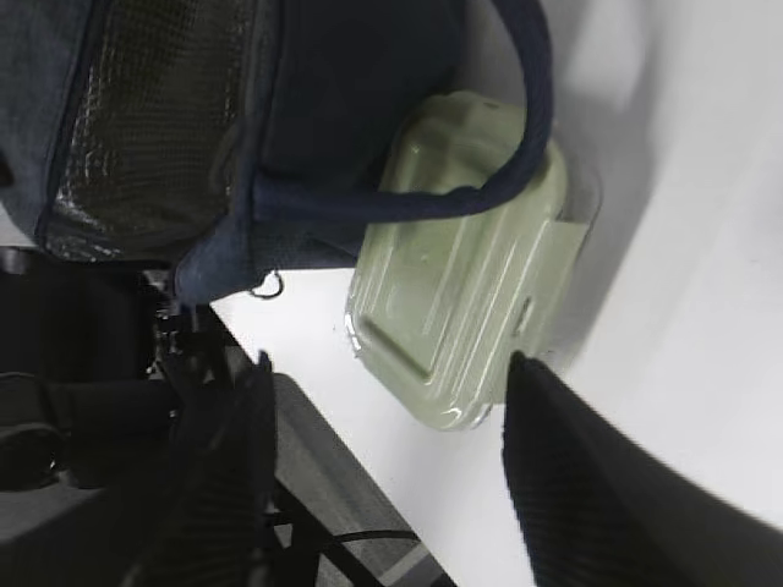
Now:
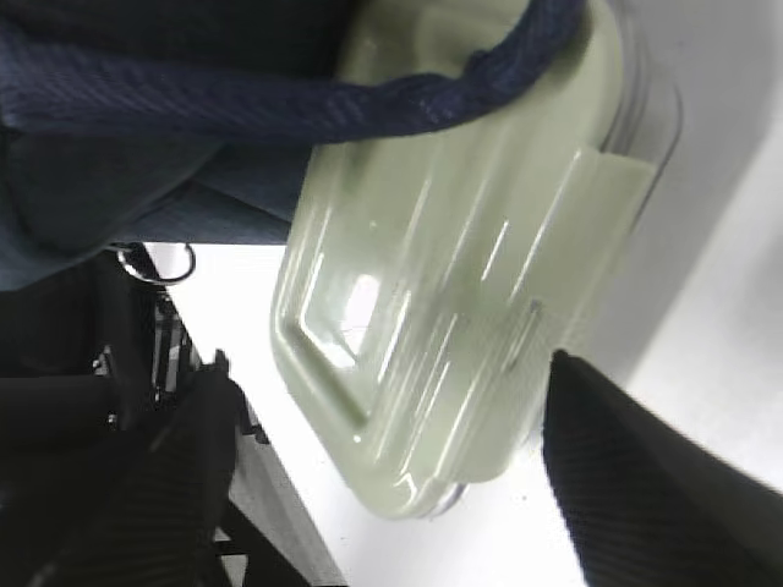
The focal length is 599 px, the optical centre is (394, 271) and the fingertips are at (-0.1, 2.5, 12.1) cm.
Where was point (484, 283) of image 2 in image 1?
[499, 290]
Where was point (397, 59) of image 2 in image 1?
[434, 160]
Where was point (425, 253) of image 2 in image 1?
[461, 274]
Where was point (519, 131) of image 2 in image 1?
[513, 210]
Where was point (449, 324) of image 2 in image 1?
[479, 314]
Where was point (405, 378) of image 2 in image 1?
[453, 347]
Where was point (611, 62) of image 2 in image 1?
[560, 178]
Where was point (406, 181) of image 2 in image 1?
[446, 233]
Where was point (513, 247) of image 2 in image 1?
[514, 270]
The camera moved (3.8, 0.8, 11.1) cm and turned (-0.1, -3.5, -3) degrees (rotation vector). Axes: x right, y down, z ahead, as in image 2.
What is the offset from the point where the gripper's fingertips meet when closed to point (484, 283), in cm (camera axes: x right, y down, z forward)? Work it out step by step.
Match in image 1: (499, 290)
Lens distortion: small
With the camera's turn undone = (499, 290) rotated by (0.1, 3.5, 3) degrees = (536, 296)
Disparity in x = 536 - 484 = 52 px
Pixels from centre = 536 - 394 = 142 px
Depth = (focal length * move right - pixels from centre * move ahead) / disparity = (599 * 3.8 - 142 * 11.1) / 52 = (2276.2 - 1576.2) / 52 = 700 / 52 = 13.5 cm
Right of the camera = (x - centre x) * depth / focal length = (484 - 394) * 13.5 / 599 = 2.0 cm
Down from the camera = (y - centre y) * depth / focal length = (283 - 271) * 13.5 / 599 = 0.3 cm
From the fingertips = (right, down, depth) - fingertips = (2.0, 0.3, 13.5) - (-0.1, 2.5, 12.1) = (2.1, -2.2, 1.4) cm
Would the fingertips close on that exact spot? no
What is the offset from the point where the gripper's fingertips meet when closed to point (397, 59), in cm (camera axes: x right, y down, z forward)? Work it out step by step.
Match in image 1: (434, 160)
Lens distortion: small
With the camera's turn undone = (434, 160) rotated by (0.1, 3.5, 3) degrees = (477, 161)
Disparity in y = 161 - 59 = 102 px
Pixels from centre = 161 - 271 = -110 px
Depth = (focal length * move down - pixels from centre * move ahead) / disparity = (599 * 0.8 - (-110) * 11.1) / 102 = (479.2 - (-1221)) / 102 = 1700.2 / 102 = 16.7 cm
Right of the camera = (x - centre x) * depth / focal length = (397 - 394) * 16.7 / 599 = 0.1 cm
Down from the camera = (y - centre y) * depth / focal length = (59 - 271) * 16.7 / 599 = -5.9 cm
From the fingertips = (right, down, depth) - fingertips = (0.1, -5.9, 16.7) - (-0.1, 2.5, 12.1) = (0.2, -8.4, 4.6) cm
Would the fingertips close on that exact spot? no
